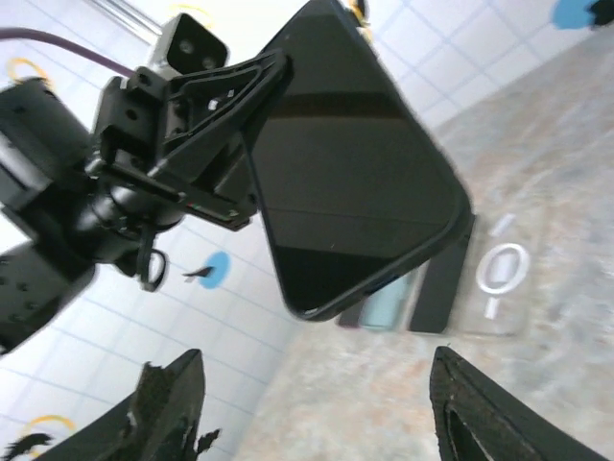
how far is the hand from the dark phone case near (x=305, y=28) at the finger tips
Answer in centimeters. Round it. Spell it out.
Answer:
Sixteen centimetres.
